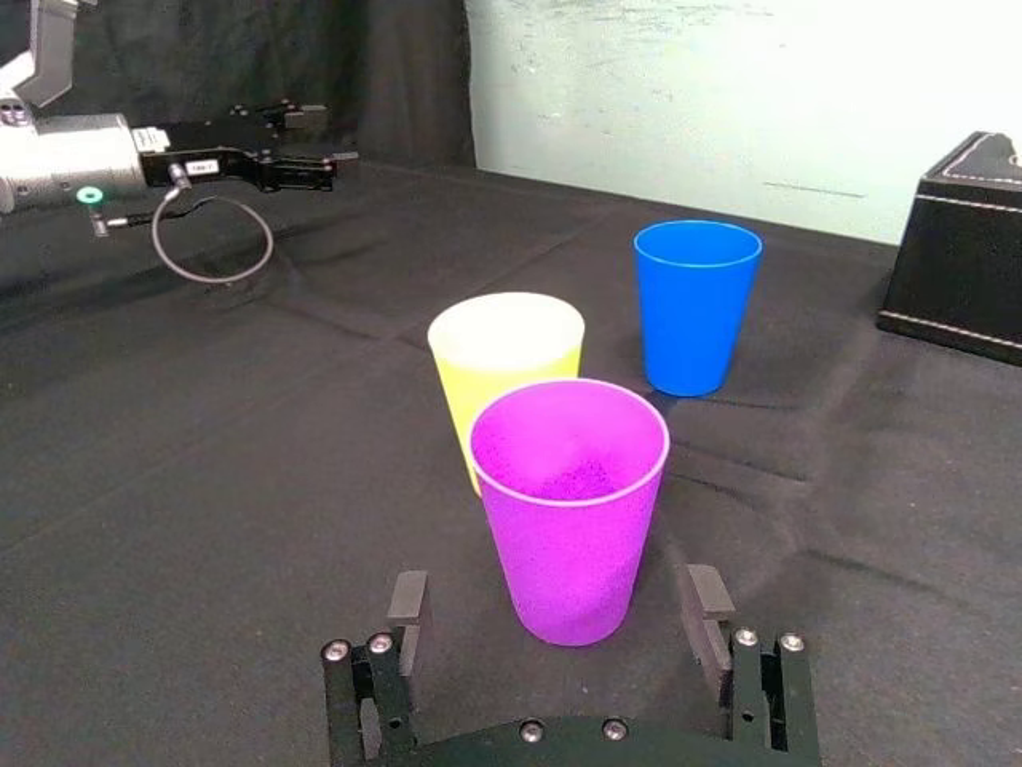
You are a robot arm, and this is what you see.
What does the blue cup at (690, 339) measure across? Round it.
5 centimeters

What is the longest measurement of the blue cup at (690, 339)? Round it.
10 centimeters

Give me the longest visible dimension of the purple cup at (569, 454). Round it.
9 centimeters

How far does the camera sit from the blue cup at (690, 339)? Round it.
32 centimeters

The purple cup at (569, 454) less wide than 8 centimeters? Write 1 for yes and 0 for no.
1

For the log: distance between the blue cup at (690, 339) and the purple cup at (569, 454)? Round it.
12 centimeters

